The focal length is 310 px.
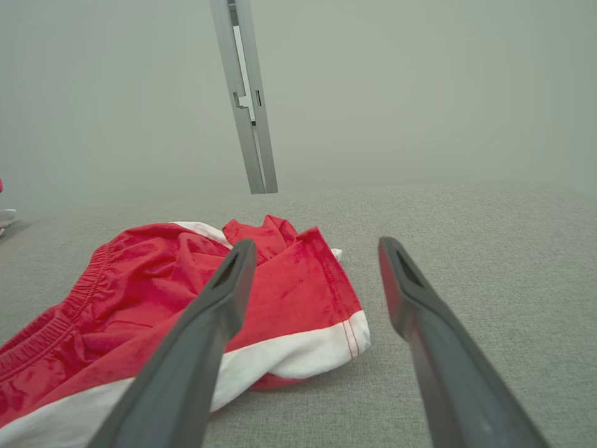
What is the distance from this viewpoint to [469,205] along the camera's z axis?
40.1 centimetres

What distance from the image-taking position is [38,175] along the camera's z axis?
34.62 inches

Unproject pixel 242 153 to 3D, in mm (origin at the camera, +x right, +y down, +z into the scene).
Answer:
(-142, -180, 789)

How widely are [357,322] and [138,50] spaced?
0.790 metres

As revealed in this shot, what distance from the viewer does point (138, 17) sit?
26.27 inches

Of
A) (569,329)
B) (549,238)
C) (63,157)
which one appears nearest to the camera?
(569,329)

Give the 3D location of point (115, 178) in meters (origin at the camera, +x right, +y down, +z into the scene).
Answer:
(-0.507, -0.127, 0.859)

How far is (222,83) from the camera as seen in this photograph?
2.339 ft

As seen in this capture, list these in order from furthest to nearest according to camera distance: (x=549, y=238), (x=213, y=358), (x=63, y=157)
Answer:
(x=63, y=157) > (x=549, y=238) > (x=213, y=358)

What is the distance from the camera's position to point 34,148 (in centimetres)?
84.1

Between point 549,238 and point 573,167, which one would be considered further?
point 573,167

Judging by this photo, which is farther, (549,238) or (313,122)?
(313,122)

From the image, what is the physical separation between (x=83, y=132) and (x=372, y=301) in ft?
2.897

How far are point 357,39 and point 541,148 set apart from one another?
501 millimetres

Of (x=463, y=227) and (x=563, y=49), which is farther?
(x=563, y=49)

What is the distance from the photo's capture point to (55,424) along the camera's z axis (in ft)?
0.573

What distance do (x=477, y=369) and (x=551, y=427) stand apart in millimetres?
183

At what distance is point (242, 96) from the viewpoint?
72.5 centimetres

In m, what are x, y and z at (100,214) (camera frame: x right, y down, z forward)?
(-0.324, -0.016, 0.508)

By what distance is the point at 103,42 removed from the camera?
27.42 inches

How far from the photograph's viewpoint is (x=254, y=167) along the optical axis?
2.645ft

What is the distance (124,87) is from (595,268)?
0.918 m

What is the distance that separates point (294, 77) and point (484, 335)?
2.098 ft
